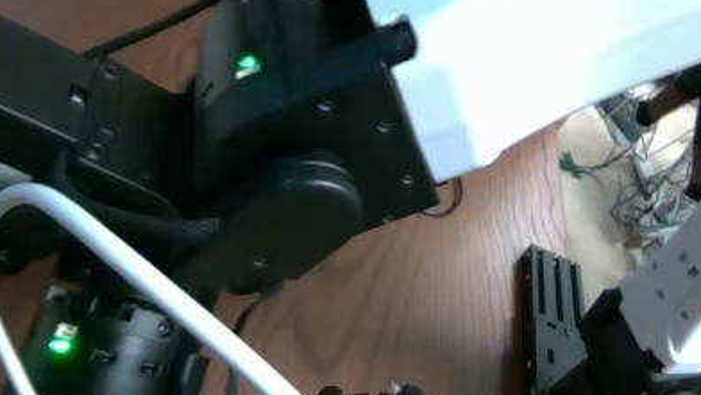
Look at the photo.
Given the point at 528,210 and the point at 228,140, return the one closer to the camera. That's the point at 228,140.
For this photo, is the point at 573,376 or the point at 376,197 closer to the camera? The point at 376,197 is in front.
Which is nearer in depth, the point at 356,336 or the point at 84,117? The point at 84,117 is closest.
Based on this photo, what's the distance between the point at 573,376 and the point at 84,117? 391 millimetres or so.
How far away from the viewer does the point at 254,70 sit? Maybe 157 millimetres.
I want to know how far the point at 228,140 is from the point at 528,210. They're about 600 millimetres apart.
